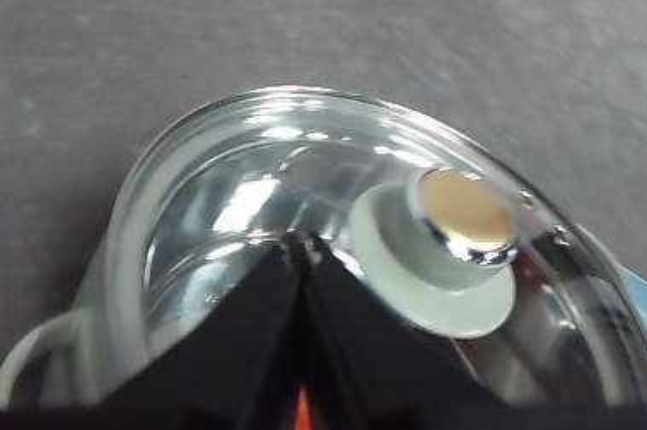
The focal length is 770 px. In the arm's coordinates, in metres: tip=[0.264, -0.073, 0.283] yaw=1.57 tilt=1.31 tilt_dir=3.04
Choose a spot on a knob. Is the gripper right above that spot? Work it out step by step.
Knob: at (458, 238)
Where the gripper would land: below the picture
Offset right in the picture ≈ 0.085 m
Offset up in the picture ≈ 0.106 m
Picture right, in the arm's axes = (cos(yaw), sin(yaw)) = (cos(1.57), sin(1.57)) = (0.001, 1.000)
Picture up, in the arm's axes = (-sin(yaw), cos(yaw)) = (-1.000, 0.001)
Move = offset right * picture right + offset up * picture up = 0.085 * (0.001, 1.000) + 0.106 * (-1.000, 0.001) = (-0.106, 0.085) m
Goal = tip + move = (0.264, -0.073) + (-0.106, 0.085) = (0.158, 0.012) m
Length of the move = sqrt((-0.106)^2 + 0.085^2) = 0.136 m
Lined up (within 0.02 m)? 0.136 >= 0.02, so no
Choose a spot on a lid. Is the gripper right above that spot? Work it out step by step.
Lid: at (236, 205)
Where the gripper would land: below the picture
Offset right in the picture ≈ 0.025 m
Offset up in the picture ≈ 0.184 m
Picture right, in the arm's axes = (cos(yaw), sin(yaw)) = (cos(1.57), sin(1.57)) = (0.001, 1.000)
Picture up, in the arm's axes = (-sin(yaw), cos(yaw)) = (-1.000, 0.001)
Move = offset right * picture right + offset up * picture up = 0.025 * (0.001, 1.000) + 0.184 * (-1.000, 0.001) = (-0.184, 0.025) m
Goal = tip + move = (0.264, -0.073) + (-0.184, 0.025) = (0.080, -0.048) m
Length of the move = sqrt((-0.184)^2 + 0.025^2) = 0.186 m
Lined up (within 0.02 m)? 0.186 >= 0.02, so no
